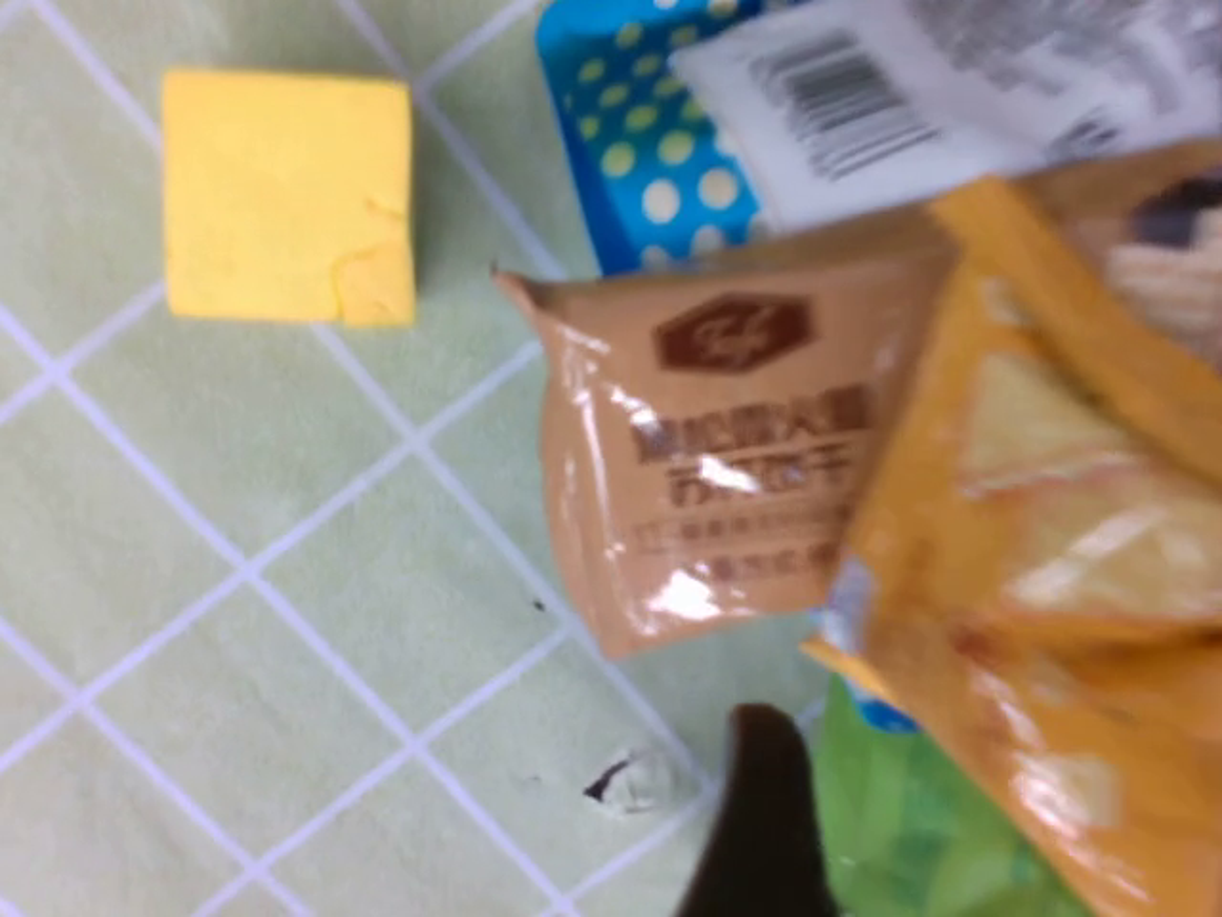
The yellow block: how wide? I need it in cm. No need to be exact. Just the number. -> 4
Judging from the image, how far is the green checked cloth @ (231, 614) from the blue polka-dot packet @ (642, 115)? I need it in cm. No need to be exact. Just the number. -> 12
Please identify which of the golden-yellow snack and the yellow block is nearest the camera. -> golden-yellow snack
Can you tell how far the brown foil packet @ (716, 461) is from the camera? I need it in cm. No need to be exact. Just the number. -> 16
